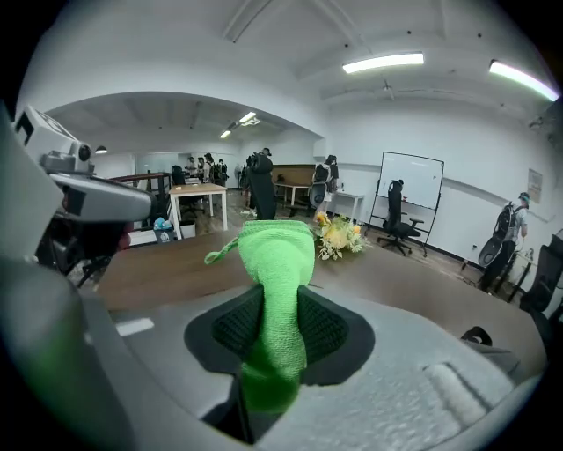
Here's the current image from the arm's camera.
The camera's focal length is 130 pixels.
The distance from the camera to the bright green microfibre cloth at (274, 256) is 0.10 metres.
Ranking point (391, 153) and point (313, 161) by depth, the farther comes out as point (313, 161).
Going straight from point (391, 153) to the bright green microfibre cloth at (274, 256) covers 3.10 metres.
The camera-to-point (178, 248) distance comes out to 0.33 metres.
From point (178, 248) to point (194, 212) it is 3.11 metres.
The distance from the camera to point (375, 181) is 2.63 metres.
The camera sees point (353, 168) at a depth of 2.95 metres.
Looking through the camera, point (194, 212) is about 2.86 metres away.
